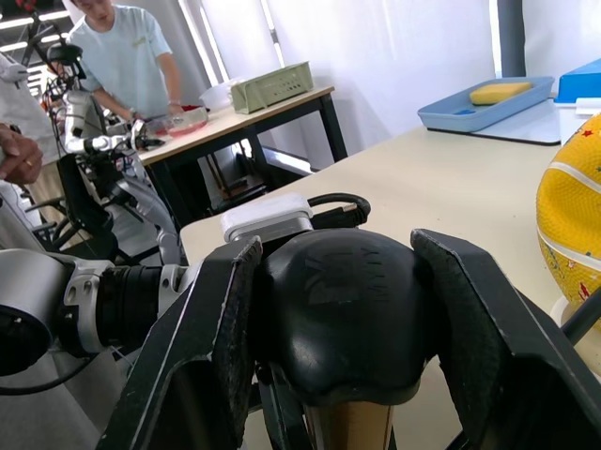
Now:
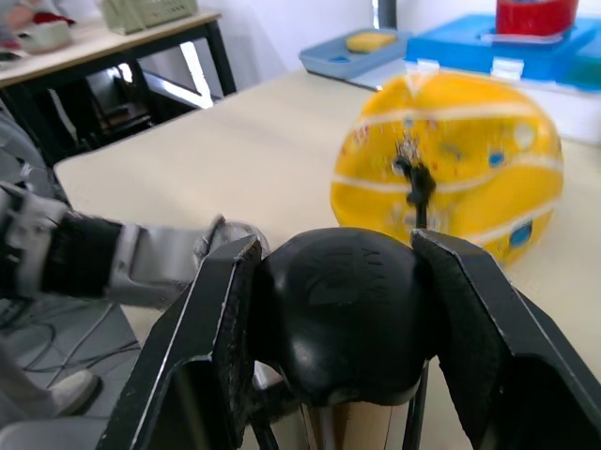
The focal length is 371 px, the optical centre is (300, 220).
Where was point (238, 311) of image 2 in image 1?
on the gripper
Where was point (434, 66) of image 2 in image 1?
[598, 103]
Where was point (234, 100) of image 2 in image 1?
[345, 162]
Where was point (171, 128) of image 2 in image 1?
[285, 192]
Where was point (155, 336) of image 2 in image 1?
on the gripper
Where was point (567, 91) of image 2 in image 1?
out of view
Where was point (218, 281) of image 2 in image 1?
on the gripper
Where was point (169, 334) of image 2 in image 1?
on the gripper
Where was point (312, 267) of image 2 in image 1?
on the gripper
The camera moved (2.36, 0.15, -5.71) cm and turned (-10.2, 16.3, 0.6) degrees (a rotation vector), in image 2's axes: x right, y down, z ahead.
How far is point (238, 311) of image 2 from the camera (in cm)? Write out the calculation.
Same point in image 1: it moves with the camera, so can't triangulate
Depth: about 7.3 cm
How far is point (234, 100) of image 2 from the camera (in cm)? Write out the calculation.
Same point in image 1: (345, 162)
Lens distortion: small
Corrected for the turn = (345, 162) rotated by (10.2, -16.3, -0.6) degrees = (237, 91)
Disparity in y = 91 - 100 = -9 px, too small to triangulate
Depth: about 77.0 cm
